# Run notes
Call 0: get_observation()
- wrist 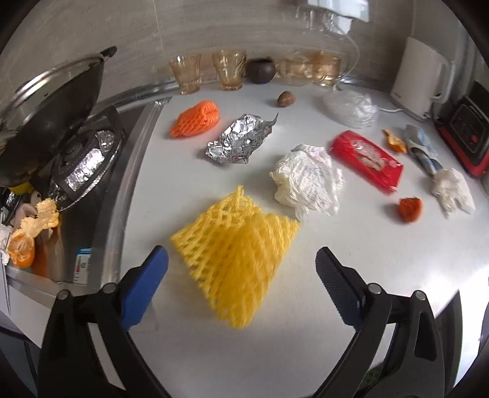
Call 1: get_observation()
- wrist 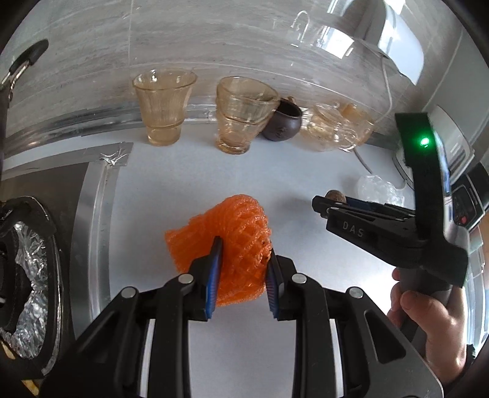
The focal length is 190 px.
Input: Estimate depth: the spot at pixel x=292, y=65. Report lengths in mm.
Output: Roughly 233 mm.
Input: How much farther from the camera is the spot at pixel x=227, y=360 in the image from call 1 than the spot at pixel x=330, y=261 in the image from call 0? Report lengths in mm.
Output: 27 mm.
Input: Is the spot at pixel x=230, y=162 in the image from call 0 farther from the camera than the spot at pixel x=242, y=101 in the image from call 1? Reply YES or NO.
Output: YES.
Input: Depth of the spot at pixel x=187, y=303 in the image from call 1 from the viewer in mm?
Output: Roughly 64 mm.
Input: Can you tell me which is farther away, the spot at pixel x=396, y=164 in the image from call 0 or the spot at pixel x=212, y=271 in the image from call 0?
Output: The spot at pixel x=396, y=164 in the image from call 0.
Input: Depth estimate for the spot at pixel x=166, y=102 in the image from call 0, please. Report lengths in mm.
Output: Roughly 363 mm.
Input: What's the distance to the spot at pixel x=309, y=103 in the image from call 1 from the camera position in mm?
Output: Roughly 302 mm.
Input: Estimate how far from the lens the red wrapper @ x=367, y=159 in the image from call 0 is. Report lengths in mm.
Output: Roughly 219 mm.
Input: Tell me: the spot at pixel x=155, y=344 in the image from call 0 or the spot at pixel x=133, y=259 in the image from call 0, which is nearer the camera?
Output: The spot at pixel x=155, y=344 in the image from call 0.
